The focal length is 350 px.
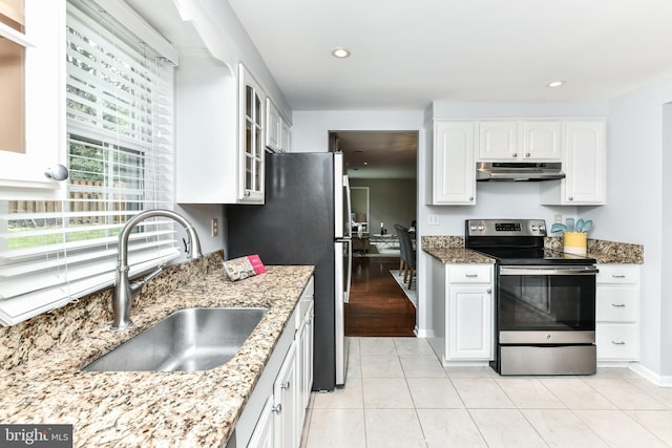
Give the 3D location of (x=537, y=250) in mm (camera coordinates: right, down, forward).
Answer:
(1876, 245, 3236)

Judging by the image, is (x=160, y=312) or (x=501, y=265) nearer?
(x=160, y=312)

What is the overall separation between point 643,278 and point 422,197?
6.00ft

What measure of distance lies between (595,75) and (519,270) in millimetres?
1526

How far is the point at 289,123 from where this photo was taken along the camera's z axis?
320 cm

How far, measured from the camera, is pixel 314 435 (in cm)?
194

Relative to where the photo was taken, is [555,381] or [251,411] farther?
[555,381]

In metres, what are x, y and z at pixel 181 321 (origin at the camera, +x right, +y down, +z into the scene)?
(-0.63, 0.40, 1.40)

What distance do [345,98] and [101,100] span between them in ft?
7.07

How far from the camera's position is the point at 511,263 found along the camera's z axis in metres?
2.62

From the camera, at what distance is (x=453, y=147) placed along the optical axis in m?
3.11

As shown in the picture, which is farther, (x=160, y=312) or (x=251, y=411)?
(x=160, y=312)

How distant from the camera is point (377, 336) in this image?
3.45m

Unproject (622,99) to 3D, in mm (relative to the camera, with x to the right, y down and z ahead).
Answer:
(2435, -1063, 2951)

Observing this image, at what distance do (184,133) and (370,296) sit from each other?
3.82 meters

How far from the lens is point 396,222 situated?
1056cm

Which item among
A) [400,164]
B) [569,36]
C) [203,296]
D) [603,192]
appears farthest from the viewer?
[400,164]

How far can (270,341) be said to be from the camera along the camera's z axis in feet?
3.45

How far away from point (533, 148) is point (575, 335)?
5.20 feet

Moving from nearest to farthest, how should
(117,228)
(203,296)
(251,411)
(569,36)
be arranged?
(251,411) < (117,228) < (203,296) < (569,36)

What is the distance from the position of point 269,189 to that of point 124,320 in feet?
4.29

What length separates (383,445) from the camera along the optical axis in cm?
185

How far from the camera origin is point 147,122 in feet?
4.98
